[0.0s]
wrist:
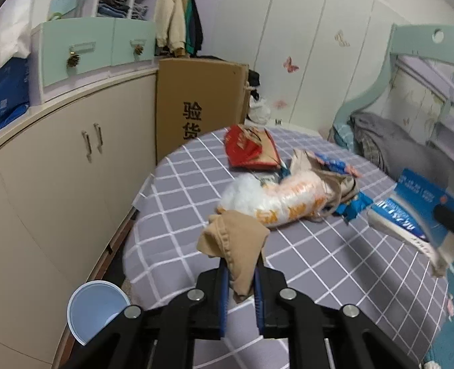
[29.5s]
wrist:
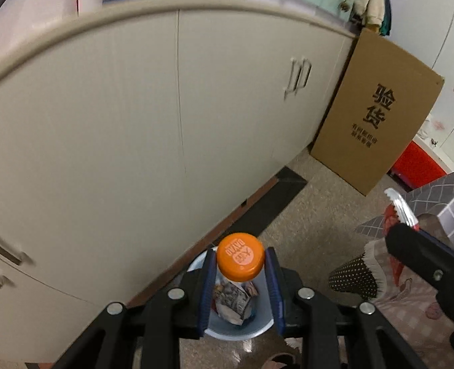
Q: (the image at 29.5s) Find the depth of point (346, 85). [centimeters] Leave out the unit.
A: 78.3
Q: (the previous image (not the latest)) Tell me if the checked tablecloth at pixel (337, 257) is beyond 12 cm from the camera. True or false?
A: true
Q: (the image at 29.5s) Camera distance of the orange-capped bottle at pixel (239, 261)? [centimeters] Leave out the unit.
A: 10.8
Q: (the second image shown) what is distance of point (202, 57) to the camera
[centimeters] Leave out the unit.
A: 26.6
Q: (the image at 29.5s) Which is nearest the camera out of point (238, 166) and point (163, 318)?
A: point (163, 318)
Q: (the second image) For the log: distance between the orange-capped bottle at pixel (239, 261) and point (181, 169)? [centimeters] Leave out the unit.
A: 32.2
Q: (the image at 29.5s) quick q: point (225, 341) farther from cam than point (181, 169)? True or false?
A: true
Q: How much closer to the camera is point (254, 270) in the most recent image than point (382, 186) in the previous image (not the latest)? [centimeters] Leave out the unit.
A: 26.8
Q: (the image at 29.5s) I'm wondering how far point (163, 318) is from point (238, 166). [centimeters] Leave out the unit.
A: 55.1
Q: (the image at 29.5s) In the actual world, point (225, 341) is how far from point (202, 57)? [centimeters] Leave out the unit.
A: 76.8
